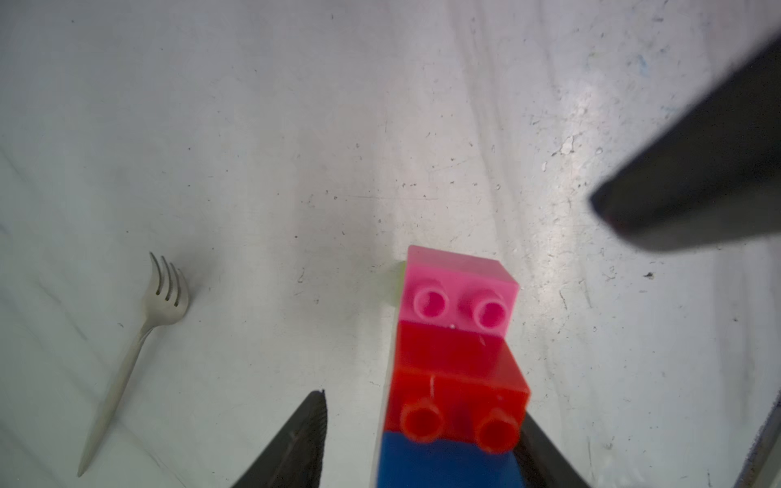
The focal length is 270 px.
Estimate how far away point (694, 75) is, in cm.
14.0
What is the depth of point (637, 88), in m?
0.14
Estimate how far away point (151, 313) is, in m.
0.17
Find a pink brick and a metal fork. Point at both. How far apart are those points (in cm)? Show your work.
Pink brick: pixel (459, 292), depth ≈ 7.1 cm
Metal fork: pixel (166, 297), depth ≈ 17.0 cm
Difference across the image ≈ 16.3 cm
Depth difference = 17.0 - 7.1 = 9.9 cm
Total distance = sqrt(difference across the image^2 + depth difference^2) = sqrt(16.3^2 + 9.9^2) = 19.1 cm
